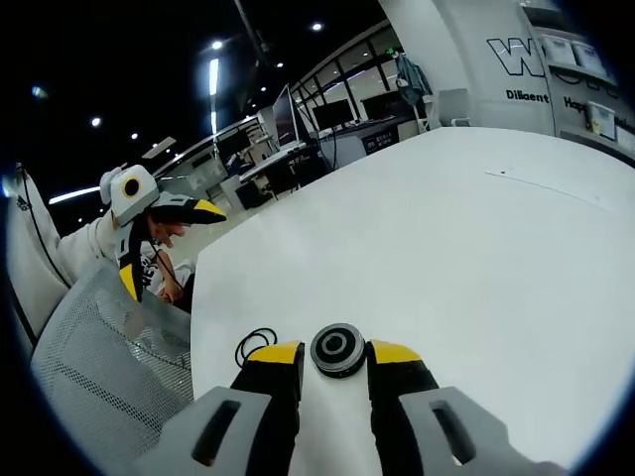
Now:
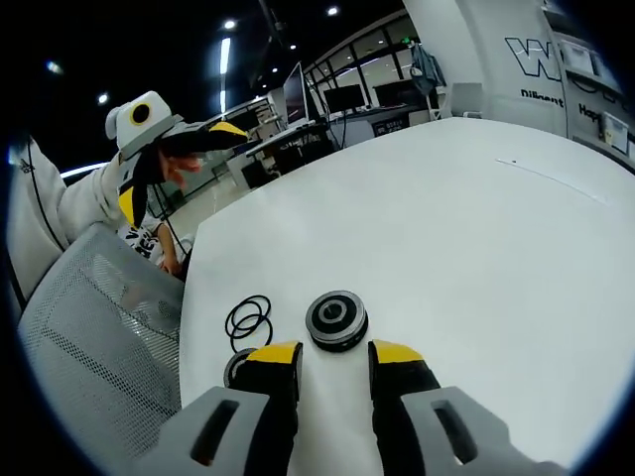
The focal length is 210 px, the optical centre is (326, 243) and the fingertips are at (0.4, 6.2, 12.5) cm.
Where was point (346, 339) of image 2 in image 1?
[347, 367]
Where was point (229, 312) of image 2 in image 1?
[238, 344]
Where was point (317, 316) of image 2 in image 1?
[321, 348]
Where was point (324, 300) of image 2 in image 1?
[327, 333]
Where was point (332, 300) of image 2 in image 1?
[334, 333]
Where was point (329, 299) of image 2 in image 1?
[331, 332]
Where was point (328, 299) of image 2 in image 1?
[330, 332]
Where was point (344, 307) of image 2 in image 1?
[345, 340]
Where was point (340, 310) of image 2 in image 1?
[341, 342]
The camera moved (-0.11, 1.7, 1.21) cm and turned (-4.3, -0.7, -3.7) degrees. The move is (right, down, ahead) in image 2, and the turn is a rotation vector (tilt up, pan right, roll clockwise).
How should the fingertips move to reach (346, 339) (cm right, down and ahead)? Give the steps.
In image 1: (347, 367)
Lens distortion: too large to triangulate
Estimated depth ≈ 12.0 cm
Right of the camera ≈ 1.2 cm
Down from the camera ≈ 5.9 cm
From the fingertips = (right, down, depth) − fingertips = (1.2, 5.9, 12.0) − (0.4, 6.2, 12.5) = (0.8, -0.3, -0.5) cm
Is that point where the fingertips would close? yes
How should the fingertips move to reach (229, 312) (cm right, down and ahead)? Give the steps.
In image 1: (238, 344)
Lens distortion: too large to triangulate
Estimated depth ≈ 19.0 cm
Right of the camera ≈ -9.9 cm
Down from the camera ≈ 7.1 cm
From the fingertips = (right, down, depth) − fingertips = (-9.9, 7.1, 19.0) − (0.4, 6.2, 12.5) = (-10.3, 0.9, 6.5) cm
Is that point where the fingertips would close? no
